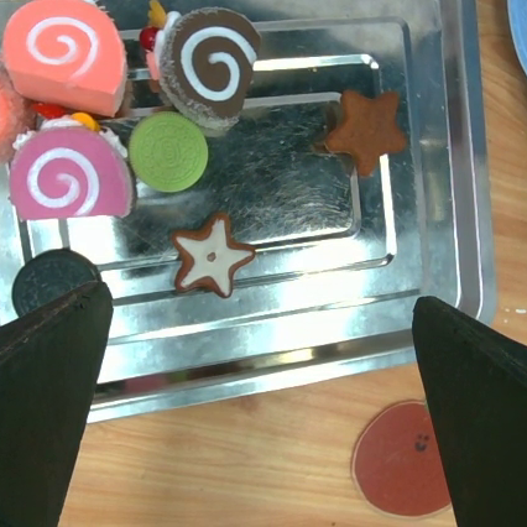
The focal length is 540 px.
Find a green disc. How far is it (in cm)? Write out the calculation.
Location: (167, 151)
Edge pixels: (168, 110), (168, 192)
Span in pixels = 192 − 110 = 82 px
Real span ≈ 4.6 cm
Depth = focal length × real span / span in pixels = 540 × 4.6 / 82 = 30.3 cm
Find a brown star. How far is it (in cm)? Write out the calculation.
Location: (363, 131)
Edge pixels: (363, 177), (366, 97)
Span in pixels = √((366 − 363)² + (177 − 97)²) = 80 px
Real span ≈ 4.7 cm
Depth = focal length × real span / span in pixels = 540 × 4.7 / 80 = 31.7 cm
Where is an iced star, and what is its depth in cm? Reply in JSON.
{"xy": [212, 255], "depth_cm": 30.9}
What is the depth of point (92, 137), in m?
0.269
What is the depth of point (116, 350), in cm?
31.3
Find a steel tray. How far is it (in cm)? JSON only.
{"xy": [453, 156], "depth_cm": 34.4}
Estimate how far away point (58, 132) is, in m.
0.266
